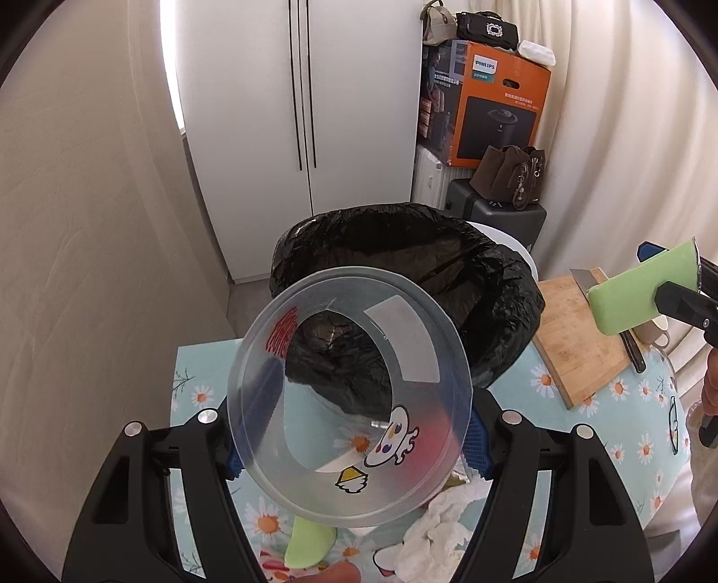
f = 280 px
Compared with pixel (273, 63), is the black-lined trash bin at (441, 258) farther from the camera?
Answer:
no
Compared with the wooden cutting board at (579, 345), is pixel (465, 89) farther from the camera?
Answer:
yes
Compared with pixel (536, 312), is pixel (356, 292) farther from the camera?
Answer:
no
